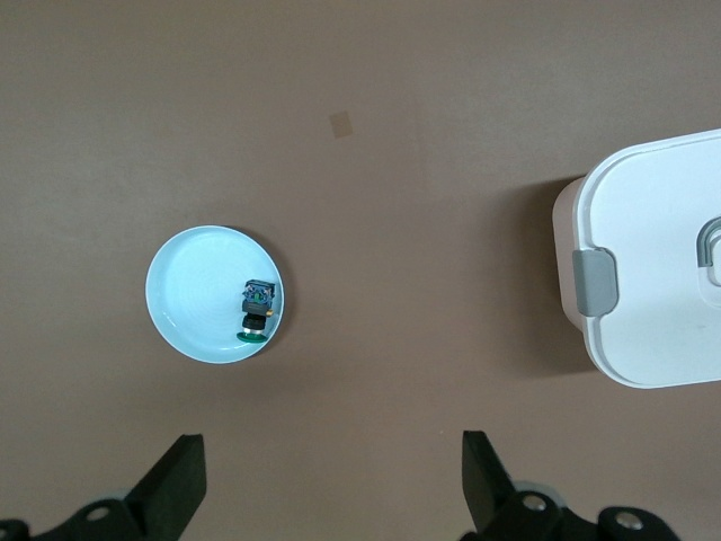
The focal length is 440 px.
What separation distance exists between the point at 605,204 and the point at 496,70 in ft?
0.762

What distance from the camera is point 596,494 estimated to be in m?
0.608

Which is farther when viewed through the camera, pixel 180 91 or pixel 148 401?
pixel 148 401

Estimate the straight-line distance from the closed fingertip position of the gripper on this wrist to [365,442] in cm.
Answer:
48.0

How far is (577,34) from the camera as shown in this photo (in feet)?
1.699

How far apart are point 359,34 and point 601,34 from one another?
288 millimetres

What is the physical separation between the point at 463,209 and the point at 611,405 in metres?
0.335

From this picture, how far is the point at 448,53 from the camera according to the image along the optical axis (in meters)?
0.528

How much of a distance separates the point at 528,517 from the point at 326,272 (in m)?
0.491

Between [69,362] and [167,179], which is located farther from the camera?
[69,362]

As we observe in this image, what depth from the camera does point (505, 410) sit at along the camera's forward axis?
0.595m

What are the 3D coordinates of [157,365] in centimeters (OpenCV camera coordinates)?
(-29.0, 12.7, 60.9)

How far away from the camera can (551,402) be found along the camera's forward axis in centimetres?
59.1

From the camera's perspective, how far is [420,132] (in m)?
0.544

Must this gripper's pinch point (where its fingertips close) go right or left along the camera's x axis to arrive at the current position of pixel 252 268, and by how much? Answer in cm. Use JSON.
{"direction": "left", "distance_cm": 13.7}

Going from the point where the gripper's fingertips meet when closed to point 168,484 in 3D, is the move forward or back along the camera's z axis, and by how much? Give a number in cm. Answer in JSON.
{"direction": "back", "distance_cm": 4.2}

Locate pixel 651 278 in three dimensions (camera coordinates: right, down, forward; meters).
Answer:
(0.273, 0.003, 0.410)

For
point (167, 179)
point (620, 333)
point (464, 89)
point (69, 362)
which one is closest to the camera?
point (620, 333)

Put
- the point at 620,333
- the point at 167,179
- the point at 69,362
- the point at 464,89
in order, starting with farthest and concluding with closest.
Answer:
the point at 69,362 → the point at 167,179 → the point at 464,89 → the point at 620,333

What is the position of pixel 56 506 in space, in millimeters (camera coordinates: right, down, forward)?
(-461, 347, 650)

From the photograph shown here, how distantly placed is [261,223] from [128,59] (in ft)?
0.866

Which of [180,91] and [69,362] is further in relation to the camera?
[69,362]

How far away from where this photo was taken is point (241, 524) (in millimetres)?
641

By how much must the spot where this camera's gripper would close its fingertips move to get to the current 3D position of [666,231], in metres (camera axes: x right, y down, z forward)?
(0.292, -0.103, 0.239)

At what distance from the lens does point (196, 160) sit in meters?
0.563

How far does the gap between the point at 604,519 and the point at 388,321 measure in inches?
19.18

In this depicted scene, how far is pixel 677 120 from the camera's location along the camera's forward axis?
52.8cm
